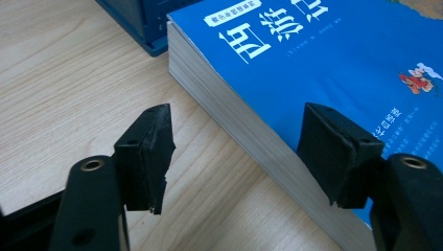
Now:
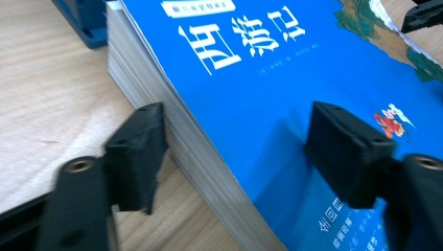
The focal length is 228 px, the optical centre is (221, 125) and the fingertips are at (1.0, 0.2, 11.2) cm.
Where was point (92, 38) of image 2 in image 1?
[154, 48]
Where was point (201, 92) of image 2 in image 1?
[243, 76]
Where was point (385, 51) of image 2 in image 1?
[416, 11]
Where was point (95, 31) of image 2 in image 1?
[155, 43]
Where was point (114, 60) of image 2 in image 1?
[173, 61]
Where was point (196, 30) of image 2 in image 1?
[232, 32]
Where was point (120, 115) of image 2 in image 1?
[183, 103]
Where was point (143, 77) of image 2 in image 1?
[198, 72]
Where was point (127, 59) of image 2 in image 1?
[184, 59]
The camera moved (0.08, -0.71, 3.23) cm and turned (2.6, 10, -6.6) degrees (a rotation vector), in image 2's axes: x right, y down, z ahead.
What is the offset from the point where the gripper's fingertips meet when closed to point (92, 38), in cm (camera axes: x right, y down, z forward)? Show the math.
In image 1: (154, 48)
Lens distortion: small
Corrected for the turn = (154, 48) rotated by (-2.6, -10, 6.6) degrees = (119, 45)
Disparity in x = 119 - 92 = 27 px
Pixels from centre = 119 - 221 = -102 px
Depth = (focal length * move right - pixels from centre * move ahead) / disparity = (228 * 0.08 - (-102) * 3.23) / 27 = (18.24 - (-329.46)) / 27 = 347.7 / 27 = 12.9 cm
Right of the camera = (x - centre x) * depth / focal length = (92 - 221) * 12.9 / 228 = -7.3 cm
Down from the camera = (y - centre y) * depth / focal length = (38 - 125) * 12.9 / 228 = -4.9 cm
From the fingertips = (right, down, depth) - fingertips = (-7.3, -4.9, 12.9) - (1.0, 0.2, 11.2) = (-8.3, -5.1, 1.7) cm
Between the fingers? no
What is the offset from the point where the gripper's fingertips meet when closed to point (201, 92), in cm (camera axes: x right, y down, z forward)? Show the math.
In image 1: (243, 76)
Lens distortion: small
Corrected for the turn = (243, 76) rotated by (-2.6, -10, 6.6) degrees = (208, 87)
Disparity in x = 208 - 201 = 7 px, too small to triangulate
Depth by eye: about 9.3 cm
Right of the camera = (x - centre x) * depth / focal length = (201 - 221) * 9.3 / 228 = -0.8 cm
Down from the camera = (y - centre y) * depth / focal length = (92 - 125) * 9.3 / 228 = -1.3 cm
From the fingertips = (right, down, depth) - fingertips = (-0.8, -1.3, 9.3) - (1.0, 0.2, 11.2) = (-1.8, -1.5, -1.9) cm
Between the fingers? no
